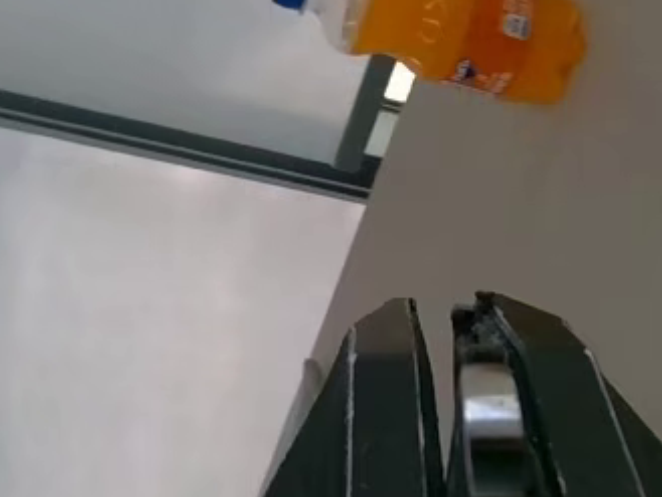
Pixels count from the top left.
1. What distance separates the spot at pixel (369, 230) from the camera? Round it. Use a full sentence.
In this image, the depth of the spot at pixel (369, 230) is roughly 71 cm.
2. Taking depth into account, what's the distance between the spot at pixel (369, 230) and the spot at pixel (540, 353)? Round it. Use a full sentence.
The segment joining the spot at pixel (369, 230) and the spot at pixel (540, 353) has a length of 63 cm.
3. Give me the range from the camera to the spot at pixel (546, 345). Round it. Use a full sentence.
Seen from the camera, the spot at pixel (546, 345) lies at a depth of 8 cm.
